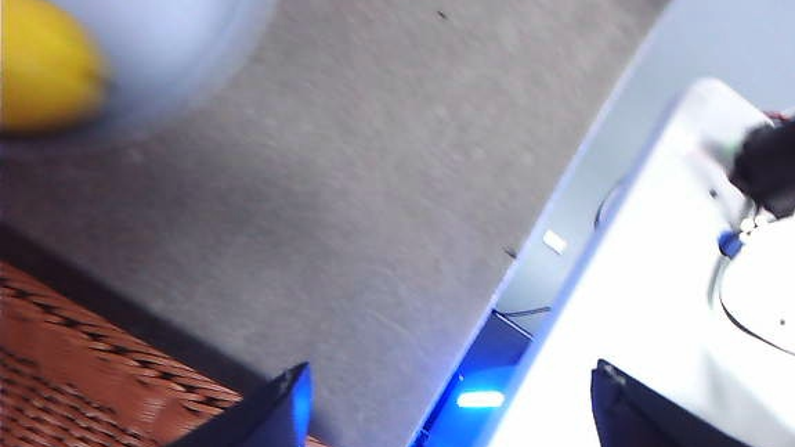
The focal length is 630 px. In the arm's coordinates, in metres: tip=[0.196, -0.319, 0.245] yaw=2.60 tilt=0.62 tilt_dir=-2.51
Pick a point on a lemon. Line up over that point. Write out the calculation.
Lemon: pixel (53, 68)
Where the gripper would land: (343, 385)
Offset right in the image ≈ -0.138 m
Offset up in the image ≈ 0.139 m
Image right, in the arm's axes = (cos(yaw), sin(yaw)) = (cos(2.60), sin(2.60)) = (-0.857, 0.516)
Image up, in the arm's axes = (-sin(yaw), cos(yaw)) = (-0.516, -0.857)
Move = offset right * image right + offset up * image up = -0.138 * (-0.857, 0.516) + 0.139 * (-0.516, -0.857) = (0.047, -0.190) m
New position = tip + move = (0.196, -0.319) + (0.047, -0.190) = (0.243, -0.509) m
Distance to move = sqrt(0.047^2 + (-0.190)^2) = 0.196 m
Already lined up (within 0.02 m)? 0.196 >= 0.02, so no
